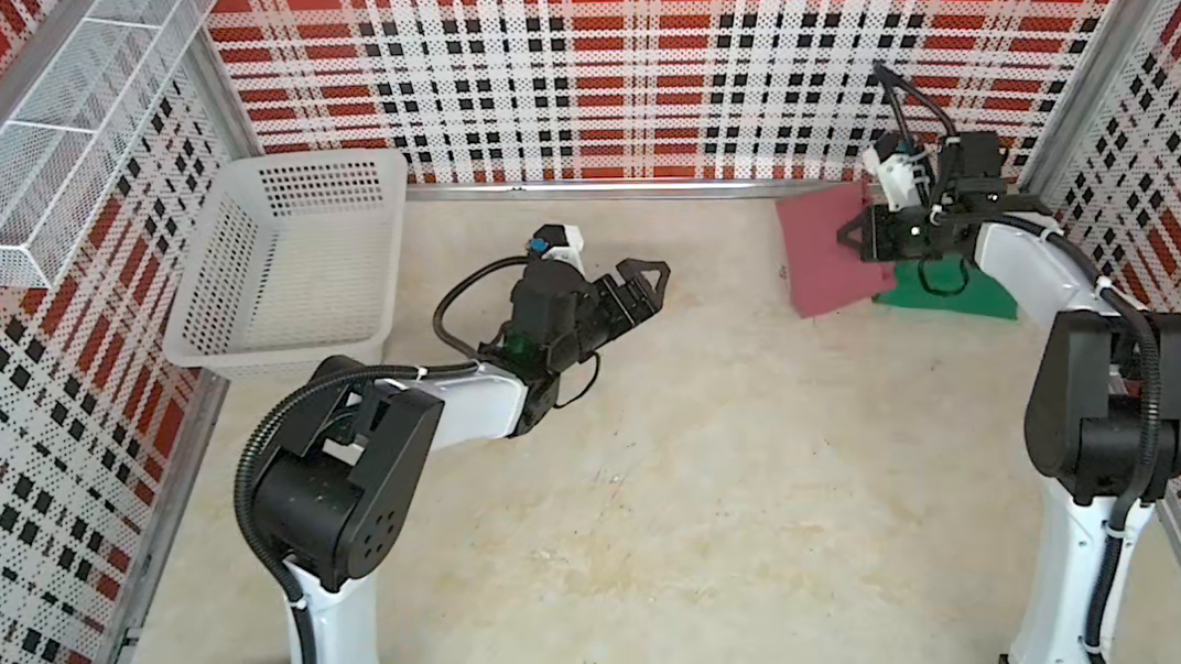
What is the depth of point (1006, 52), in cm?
109.2
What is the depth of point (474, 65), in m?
1.116
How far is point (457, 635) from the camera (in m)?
0.838
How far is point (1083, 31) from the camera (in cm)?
106.8
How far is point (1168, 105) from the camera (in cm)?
98.0
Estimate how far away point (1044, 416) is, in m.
0.605
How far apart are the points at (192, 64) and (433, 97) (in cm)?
30.9
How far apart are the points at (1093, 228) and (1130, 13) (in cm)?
29.5
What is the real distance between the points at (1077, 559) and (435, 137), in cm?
97.2
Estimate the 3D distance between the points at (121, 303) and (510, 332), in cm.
48.7
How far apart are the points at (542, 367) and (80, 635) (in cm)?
57.4
